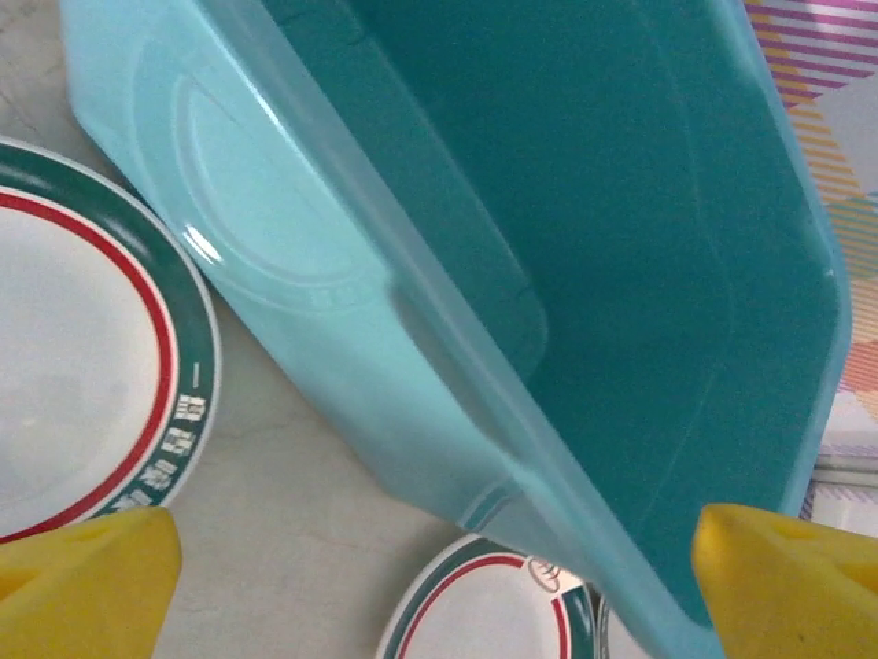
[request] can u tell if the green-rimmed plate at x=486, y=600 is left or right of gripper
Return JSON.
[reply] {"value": "right"}
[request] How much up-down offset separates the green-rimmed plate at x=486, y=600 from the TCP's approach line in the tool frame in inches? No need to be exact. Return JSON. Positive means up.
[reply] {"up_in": -9}
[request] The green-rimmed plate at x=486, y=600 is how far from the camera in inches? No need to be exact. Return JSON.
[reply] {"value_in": 13}
